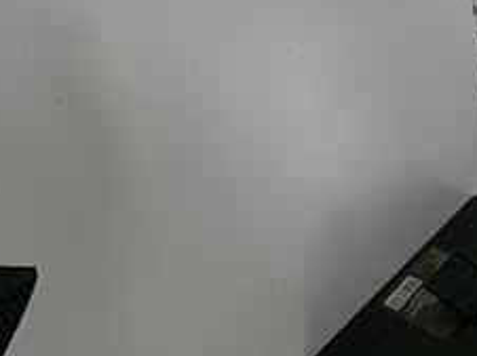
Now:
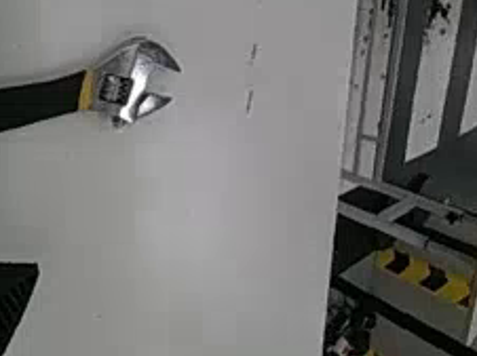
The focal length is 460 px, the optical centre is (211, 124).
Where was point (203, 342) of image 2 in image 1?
[373, 64]
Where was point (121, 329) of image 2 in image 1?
[303, 43]
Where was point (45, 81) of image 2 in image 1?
out of view
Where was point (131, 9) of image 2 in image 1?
out of view
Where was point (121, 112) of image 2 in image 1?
out of view
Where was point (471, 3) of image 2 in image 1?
out of view
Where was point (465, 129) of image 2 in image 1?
out of view
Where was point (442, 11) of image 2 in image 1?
out of view
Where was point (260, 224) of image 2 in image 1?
out of view
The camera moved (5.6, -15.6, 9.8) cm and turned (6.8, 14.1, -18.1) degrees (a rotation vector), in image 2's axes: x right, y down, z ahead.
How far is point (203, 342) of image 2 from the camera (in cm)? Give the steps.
Same point in image 1: (373, 64)
Lens distortion: small
Corrected for the turn = (373, 64) rotated by (-6.8, -14.1, 18.1) degrees = (257, 153)
Disparity in y = 153 - 342 = -189 px
Pixels from centre = 153 - 124 = 29 px
Depth = (focal length * move down - pixels from centre * move ahead) / disparity = (460 * (-15.6) - 29 * 9.8) / (-189) = (-7176 - 284.2) / (-189) = -7460.2 / (-189) = 39.5 cm
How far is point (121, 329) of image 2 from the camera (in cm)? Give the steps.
Same point in image 1: (303, 43)
Lens distortion: small
Corrected for the turn = (303, 43) rotated by (-6.8, -14.1, 18.1) degrees = (201, 113)
Disparity in y = 113 - 329 = -216 px
Pixels from centre = 113 - 124 = -11 px
Depth = (focal length * move down - pixels from centre * move ahead) / disparity = (460 * (-15.6) - (-11) * 9.8) / (-216) = (-7176 - (-107.8)) / (-216) = -7068.2 / (-216) = 32.7 cm
